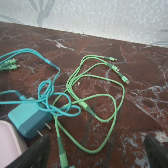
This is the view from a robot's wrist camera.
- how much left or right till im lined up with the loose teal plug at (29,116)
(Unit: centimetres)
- I'd say 9.8 centimetres left.
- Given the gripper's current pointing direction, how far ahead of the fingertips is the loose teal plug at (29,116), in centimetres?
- Roughly 4.6 centimetres.
